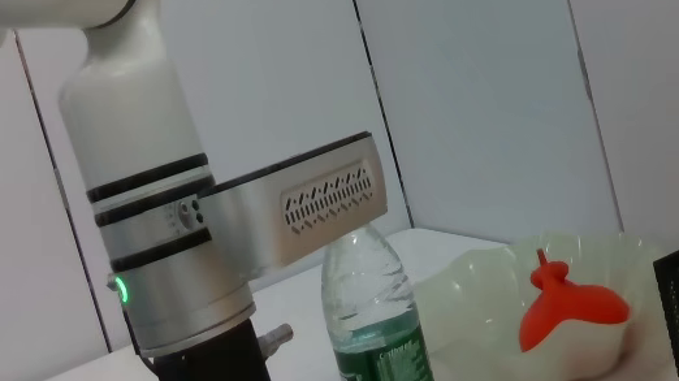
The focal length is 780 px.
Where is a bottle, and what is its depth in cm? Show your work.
Position in the image: (377, 315)
Edge pixels: (327, 325), (415, 304)
Apparent size = sqrt((415 - 327)^2 + (325 - 304)^2) = 90 px
Real size ≈ 6.0 cm
Distance = focal length * real size / apparent size = 780 * 6.0 / 90 = 52.0 cm
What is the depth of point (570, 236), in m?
0.701
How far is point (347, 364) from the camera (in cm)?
51.0
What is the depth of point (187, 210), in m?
0.405
